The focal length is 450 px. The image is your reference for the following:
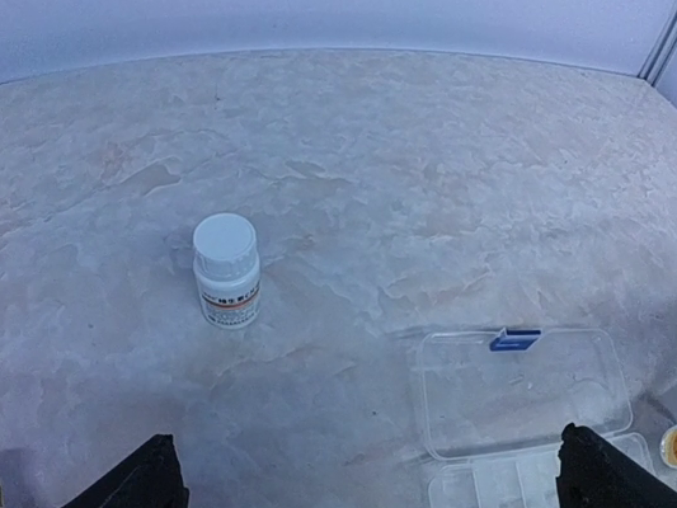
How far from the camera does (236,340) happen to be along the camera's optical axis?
23.0 cm

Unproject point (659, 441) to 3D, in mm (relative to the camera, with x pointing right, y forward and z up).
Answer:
(198, 212, -120)

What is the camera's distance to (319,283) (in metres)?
0.261

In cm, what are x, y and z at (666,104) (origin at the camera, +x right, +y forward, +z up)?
(53.9, 57.3, 24.4)

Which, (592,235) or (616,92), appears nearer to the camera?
(592,235)

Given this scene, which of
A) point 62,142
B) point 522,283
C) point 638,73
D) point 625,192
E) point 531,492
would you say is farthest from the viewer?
point 638,73

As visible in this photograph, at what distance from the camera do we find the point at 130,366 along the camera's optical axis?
21.0 centimetres

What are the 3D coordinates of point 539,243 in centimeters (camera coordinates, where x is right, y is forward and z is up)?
(14.8, 30.9, 0.7)

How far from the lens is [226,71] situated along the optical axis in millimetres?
403

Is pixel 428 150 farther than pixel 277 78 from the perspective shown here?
No

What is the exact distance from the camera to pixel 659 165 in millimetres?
428

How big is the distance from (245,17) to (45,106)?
23.3cm

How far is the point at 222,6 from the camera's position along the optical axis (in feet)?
1.387

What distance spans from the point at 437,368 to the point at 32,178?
31.2cm

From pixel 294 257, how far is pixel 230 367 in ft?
0.265

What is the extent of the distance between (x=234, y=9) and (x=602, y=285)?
1.457ft

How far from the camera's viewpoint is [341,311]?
0.250m

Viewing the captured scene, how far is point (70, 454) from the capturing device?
0.175 meters

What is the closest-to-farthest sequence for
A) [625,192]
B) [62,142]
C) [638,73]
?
[62,142]
[625,192]
[638,73]

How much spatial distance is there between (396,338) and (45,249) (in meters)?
0.225

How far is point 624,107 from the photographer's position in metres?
0.515

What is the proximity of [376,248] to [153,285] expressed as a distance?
0.139m

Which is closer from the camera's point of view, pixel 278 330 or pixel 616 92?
pixel 278 330
